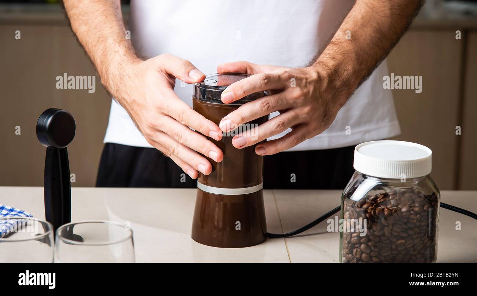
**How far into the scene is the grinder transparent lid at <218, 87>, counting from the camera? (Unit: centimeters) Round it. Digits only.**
86

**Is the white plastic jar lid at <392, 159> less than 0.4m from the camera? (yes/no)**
no

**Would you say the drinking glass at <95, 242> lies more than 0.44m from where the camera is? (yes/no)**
yes

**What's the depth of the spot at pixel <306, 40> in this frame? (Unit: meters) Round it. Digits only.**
1.15

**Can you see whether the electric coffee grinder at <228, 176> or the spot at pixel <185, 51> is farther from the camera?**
spot at pixel <185, 51>

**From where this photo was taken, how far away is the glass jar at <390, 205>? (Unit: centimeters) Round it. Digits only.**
79

